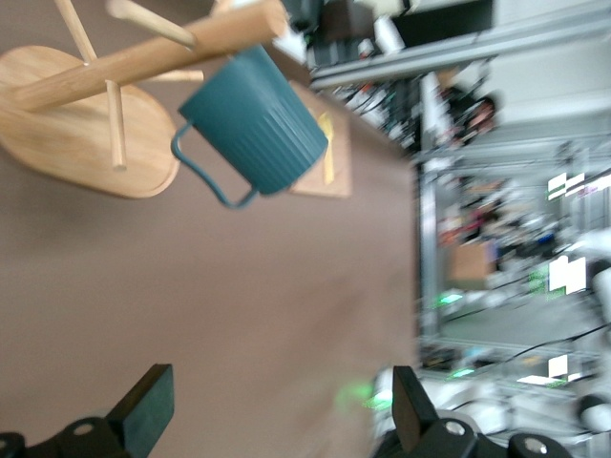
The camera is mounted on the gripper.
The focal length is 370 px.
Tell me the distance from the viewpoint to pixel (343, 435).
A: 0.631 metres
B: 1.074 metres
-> B
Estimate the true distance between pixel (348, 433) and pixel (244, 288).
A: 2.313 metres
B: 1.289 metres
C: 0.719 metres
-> C
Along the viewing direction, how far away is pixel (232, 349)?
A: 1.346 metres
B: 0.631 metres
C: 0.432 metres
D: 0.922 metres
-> B
